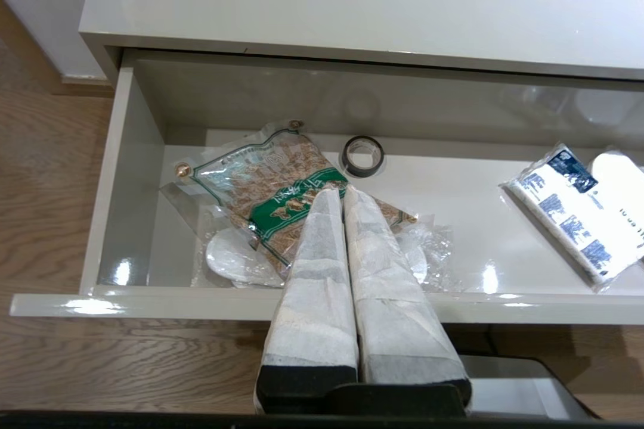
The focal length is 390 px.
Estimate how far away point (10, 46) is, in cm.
93.3
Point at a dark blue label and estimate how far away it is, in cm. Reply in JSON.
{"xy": [562, 162], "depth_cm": 59.7}
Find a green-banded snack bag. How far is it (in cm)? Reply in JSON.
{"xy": [263, 174], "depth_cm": 57.0}
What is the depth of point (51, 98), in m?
1.072
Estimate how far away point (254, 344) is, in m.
0.915
